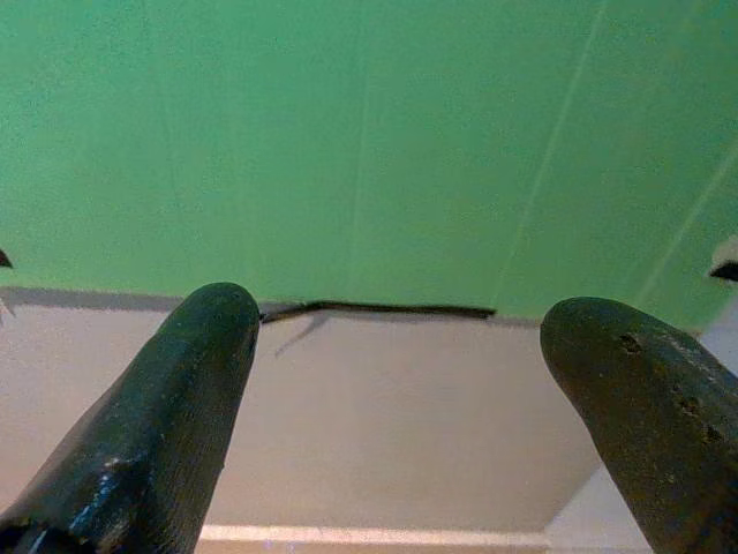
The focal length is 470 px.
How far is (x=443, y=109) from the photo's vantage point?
288 mm

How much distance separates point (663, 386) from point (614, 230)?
0.311 meters

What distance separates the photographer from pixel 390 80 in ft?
0.910

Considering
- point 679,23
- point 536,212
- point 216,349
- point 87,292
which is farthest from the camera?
point 87,292

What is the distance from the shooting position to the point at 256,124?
293 millimetres

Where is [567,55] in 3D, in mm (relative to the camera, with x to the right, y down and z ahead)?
(117, -127, 268)

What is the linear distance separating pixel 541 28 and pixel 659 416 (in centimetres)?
25.5

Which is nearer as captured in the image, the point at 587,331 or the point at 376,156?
the point at 587,331

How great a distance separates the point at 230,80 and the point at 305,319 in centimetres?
20.2

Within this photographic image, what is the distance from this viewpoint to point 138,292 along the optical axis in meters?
0.377

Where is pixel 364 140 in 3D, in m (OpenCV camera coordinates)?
(-0.002, -0.086, 0.300)

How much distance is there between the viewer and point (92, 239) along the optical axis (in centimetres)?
34.4

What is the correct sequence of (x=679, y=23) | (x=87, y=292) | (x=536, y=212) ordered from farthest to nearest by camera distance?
(x=87, y=292) → (x=536, y=212) → (x=679, y=23)

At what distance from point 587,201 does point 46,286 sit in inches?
16.53

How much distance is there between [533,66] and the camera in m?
0.271

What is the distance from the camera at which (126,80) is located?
0.275 m

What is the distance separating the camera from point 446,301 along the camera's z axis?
0.386 meters

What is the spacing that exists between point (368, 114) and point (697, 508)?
0.266m

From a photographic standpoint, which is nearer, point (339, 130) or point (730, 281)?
point (339, 130)

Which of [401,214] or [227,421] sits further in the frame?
[401,214]

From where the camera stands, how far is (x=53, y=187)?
31.7 cm

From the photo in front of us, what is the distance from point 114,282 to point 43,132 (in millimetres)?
124

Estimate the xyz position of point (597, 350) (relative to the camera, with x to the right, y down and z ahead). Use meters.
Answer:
(0.040, 0.013, 0.080)
